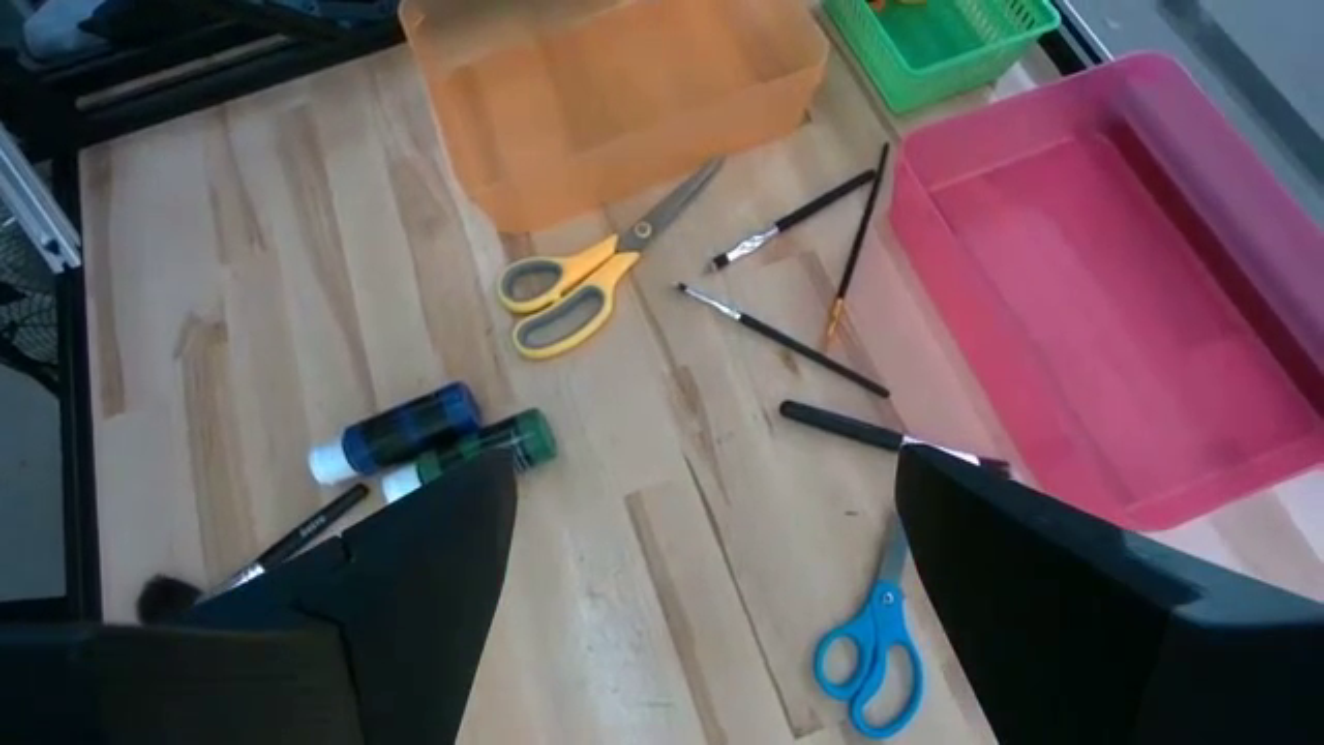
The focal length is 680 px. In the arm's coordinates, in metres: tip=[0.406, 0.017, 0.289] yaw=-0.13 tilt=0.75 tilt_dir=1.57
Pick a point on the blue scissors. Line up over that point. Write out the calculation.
Blue scissors: pixel (876, 632)
Where the gripper would land: (743, 594)
Error right in the picture: about 0.071 m
Error up in the picture: about -0.020 m
Picture right, in the arm's axes = (cos(yaw), sin(yaw)) = (cos(-0.13), sin(-0.13)) = (0.992, -0.130)
Picture up, in the arm's axes = (-sin(yaw), cos(yaw)) = (0.130, 0.992)
Move = error right * picture right + error up * picture up = 0.071 * (0.992, -0.130) + (-0.020) * (0.130, 0.992) = (0.068, -0.029) m
Goal = tip + move = (0.406, 0.017) + (0.068, -0.029) = (0.474, -0.012) m
Distance to move = sqrt(0.068^2 + (-0.029)^2) = 0.074 m
Lined up before moving (within 0.02 m)? 0.074 >= 0.02, so no
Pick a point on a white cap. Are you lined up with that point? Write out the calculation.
White cap: pixel (327, 464)
Where the gripper would land: (743, 594)
Error right in the picture: about -0.240 m
Error up in the picture: about 0.072 m
Picture right, in the arm's axes = (cos(yaw), sin(yaw)) = (cos(-0.13), sin(-0.13)) = (0.992, -0.130)
Picture up, in the arm's axes = (-sin(yaw), cos(yaw)) = (0.130, 0.992)
Move = error right * picture right + error up * picture up = -0.240 * (0.992, -0.130) + 0.072 * (0.130, 0.992) = (-0.229, 0.103) m
Goal = tip + move = (0.406, 0.017) + (-0.229, 0.103) = (0.177, 0.120) m
Distance to move = sqrt((-0.229)^2 + 0.103^2) = 0.251 m
Lined up (within 0.02 m)? 0.251 >= 0.02, so no
